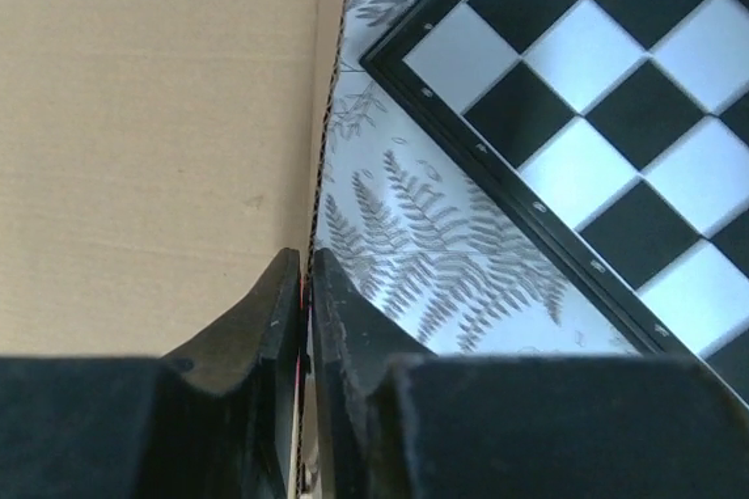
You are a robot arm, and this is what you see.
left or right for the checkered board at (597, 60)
right
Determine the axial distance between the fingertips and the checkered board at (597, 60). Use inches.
4.5
